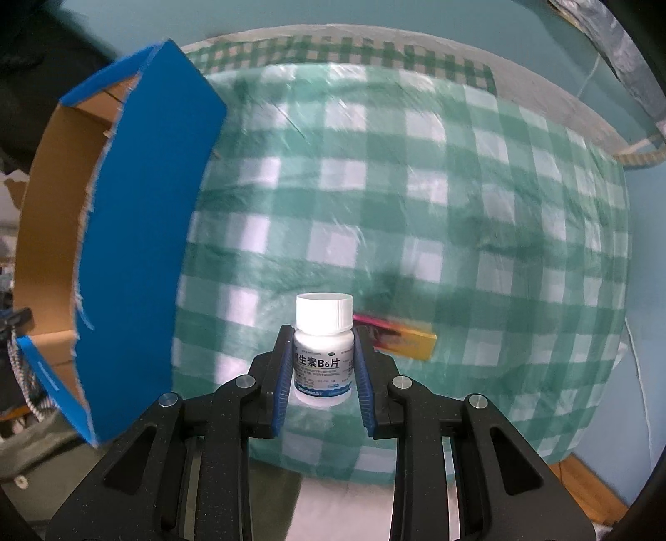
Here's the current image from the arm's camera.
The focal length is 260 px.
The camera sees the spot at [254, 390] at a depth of 7.0 cm.
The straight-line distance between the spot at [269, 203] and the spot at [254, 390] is 15.7 cm.
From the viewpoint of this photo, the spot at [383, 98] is 18.7 cm away.
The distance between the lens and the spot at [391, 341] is 17.2 cm.
